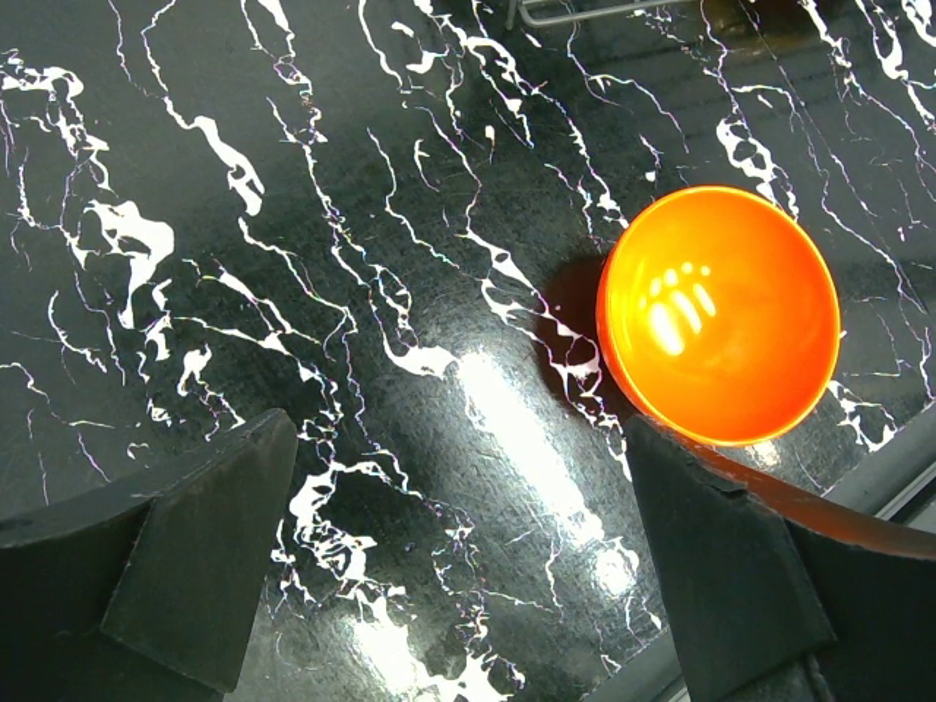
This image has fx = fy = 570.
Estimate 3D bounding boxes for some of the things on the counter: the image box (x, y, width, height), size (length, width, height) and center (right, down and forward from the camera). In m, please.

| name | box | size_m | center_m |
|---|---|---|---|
| orange bowl | [597, 186, 244, 260] | [0.110, 0.108, 0.055] | [0.106, -0.013, 0.269] |

